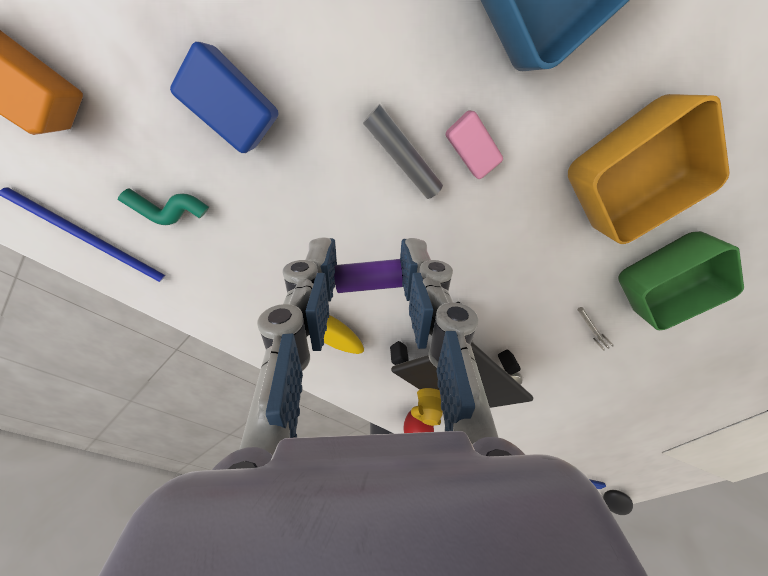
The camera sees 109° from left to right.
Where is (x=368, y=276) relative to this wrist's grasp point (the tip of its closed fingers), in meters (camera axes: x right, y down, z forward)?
(-0.001, 0.001, 0.006)

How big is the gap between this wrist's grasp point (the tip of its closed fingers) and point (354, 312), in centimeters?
15.9

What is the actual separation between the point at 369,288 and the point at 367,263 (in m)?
0.01

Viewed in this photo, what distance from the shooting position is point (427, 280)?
116mm

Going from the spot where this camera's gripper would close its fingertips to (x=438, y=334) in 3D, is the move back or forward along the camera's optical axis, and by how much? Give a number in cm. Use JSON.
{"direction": "back", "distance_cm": 4.0}

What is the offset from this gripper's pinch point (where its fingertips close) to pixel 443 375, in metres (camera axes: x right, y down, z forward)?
(0.028, 0.037, -0.046)

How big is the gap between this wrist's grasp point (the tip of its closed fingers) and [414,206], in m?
0.11

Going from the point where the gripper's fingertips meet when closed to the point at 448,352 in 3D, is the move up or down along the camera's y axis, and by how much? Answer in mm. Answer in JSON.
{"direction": "down", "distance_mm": 28}

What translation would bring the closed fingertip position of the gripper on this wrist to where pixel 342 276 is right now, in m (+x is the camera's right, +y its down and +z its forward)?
(-0.014, 0.001, 0.006)

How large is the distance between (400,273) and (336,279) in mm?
34

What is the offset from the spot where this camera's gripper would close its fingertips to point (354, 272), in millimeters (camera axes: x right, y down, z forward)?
(-8, -1, 6)

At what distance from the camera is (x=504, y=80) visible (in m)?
0.18

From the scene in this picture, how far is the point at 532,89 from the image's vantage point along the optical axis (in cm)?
18.4

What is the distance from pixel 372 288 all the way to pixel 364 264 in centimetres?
1.4

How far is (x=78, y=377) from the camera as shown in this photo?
1.41 m

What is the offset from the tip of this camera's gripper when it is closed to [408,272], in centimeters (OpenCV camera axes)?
(1.9, 0.0, -0.8)

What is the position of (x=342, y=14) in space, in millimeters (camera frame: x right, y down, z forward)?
(-24, -158, 158)

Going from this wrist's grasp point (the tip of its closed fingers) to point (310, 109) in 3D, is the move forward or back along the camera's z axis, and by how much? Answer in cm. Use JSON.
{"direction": "forward", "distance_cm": 4.4}

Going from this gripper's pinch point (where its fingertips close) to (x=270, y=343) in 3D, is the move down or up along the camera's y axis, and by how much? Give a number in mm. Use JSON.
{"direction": "down", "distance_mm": 26}

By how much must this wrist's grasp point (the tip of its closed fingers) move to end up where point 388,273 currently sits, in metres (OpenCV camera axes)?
(0.010, 0.000, 0.006)
